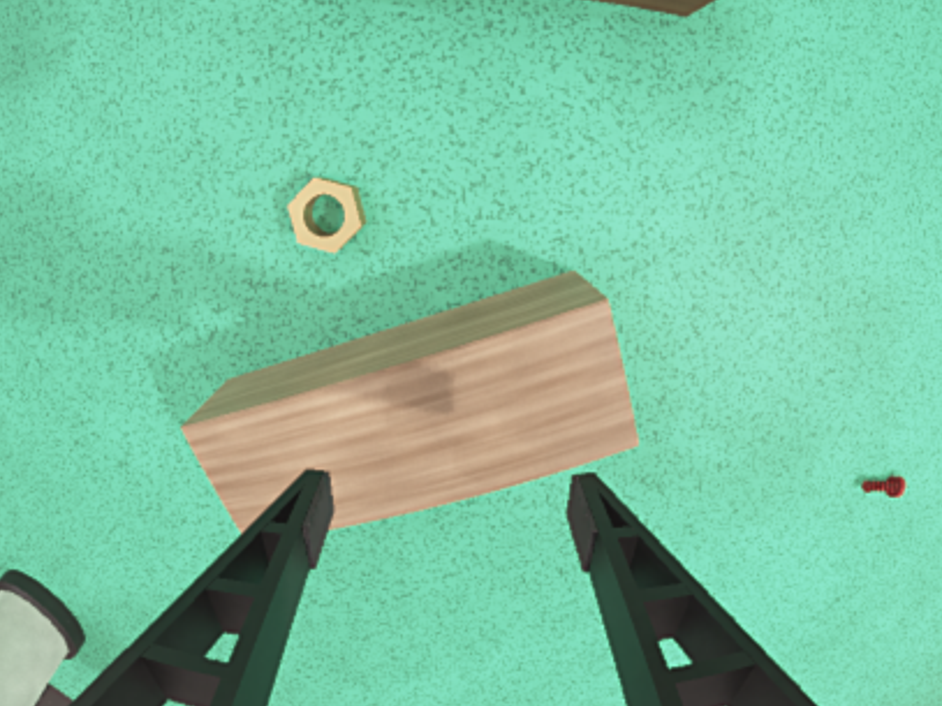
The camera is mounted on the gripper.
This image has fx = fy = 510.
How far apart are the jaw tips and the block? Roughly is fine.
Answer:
approx 0.05 m
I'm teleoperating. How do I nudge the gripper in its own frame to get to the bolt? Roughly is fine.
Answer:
Move 0.28 m right, 0.09 m down and 0.08 m forward.
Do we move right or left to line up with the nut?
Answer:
Going by the photo, left.
